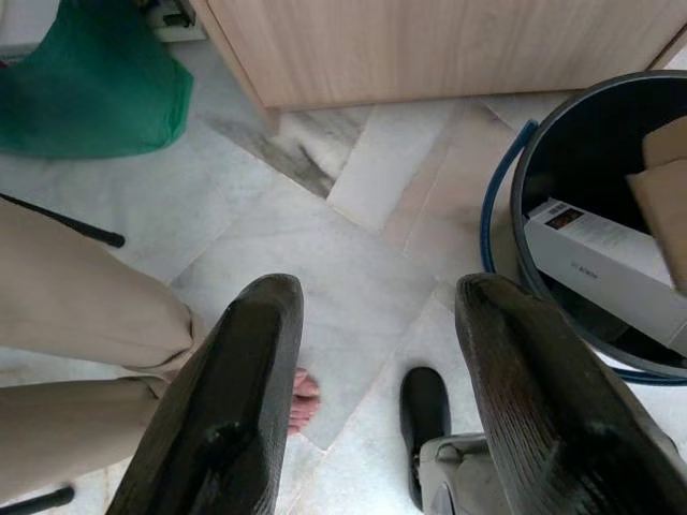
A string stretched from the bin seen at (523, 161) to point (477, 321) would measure 371 mm.
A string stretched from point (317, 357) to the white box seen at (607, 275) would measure 411 mm.
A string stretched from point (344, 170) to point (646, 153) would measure 469 mm.
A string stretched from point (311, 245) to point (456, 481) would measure 465 mm.
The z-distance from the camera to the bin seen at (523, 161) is 416 mm.
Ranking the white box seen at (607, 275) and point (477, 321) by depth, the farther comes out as the white box seen at (607, 275).
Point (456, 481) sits 318 mm from the camera.
